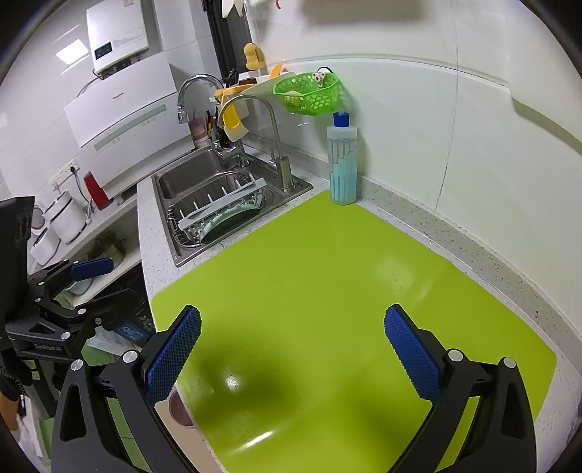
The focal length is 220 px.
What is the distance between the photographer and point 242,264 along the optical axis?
1.415 feet

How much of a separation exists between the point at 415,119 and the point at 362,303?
1.070ft

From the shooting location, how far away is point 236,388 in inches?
10.57

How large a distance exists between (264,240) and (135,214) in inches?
50.43

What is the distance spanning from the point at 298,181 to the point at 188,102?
905 millimetres

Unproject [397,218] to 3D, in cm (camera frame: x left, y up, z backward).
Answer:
(-22.7, 6.2, -45.2)

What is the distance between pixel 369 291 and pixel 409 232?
0.170m

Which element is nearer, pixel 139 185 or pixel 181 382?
pixel 181 382

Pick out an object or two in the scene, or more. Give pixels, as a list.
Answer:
- round container (180,405)

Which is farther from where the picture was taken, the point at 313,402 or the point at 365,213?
the point at 365,213

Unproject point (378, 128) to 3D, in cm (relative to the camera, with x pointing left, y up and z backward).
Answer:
(-16.6, 23.3, -37.3)

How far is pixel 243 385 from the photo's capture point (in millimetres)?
272

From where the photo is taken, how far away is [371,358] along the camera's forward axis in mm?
275

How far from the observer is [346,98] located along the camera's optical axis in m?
0.386

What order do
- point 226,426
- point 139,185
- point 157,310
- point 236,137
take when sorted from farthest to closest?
point 139,185 > point 236,137 > point 157,310 > point 226,426

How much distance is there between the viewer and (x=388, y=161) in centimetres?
40.3

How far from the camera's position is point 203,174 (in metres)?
1.039

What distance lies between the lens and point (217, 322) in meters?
0.349
